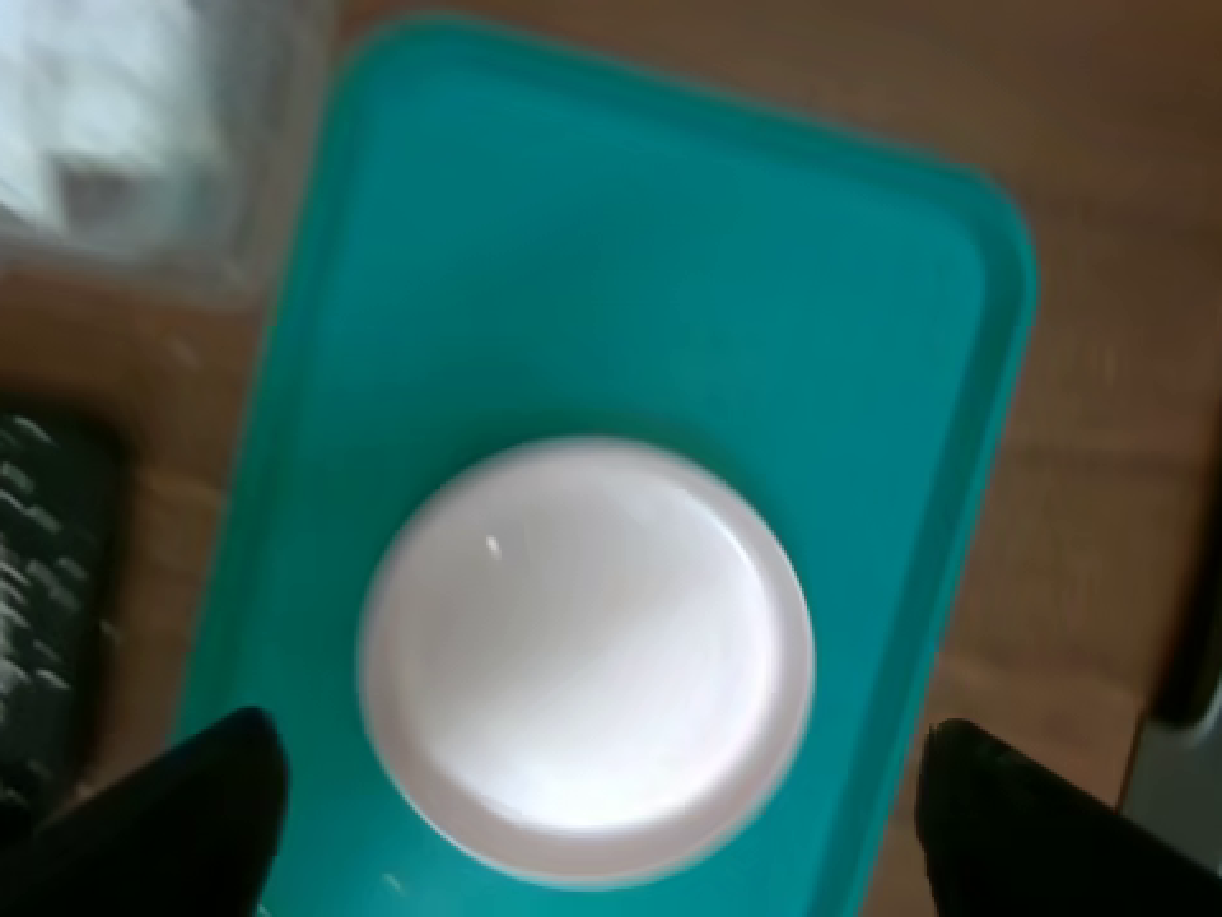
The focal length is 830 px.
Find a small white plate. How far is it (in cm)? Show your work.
Pixel: (589, 635)
Edges: (360, 663), (813, 663)
Apparent size = 813 - 360 = 453 px
Physical size ≈ 19.7 cm
Distance = focal length * physical size / apparent size = 830 * 19.7 / 453 = 36.1 cm
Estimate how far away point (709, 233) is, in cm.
35.4
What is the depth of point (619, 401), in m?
0.357
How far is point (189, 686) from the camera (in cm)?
35.4
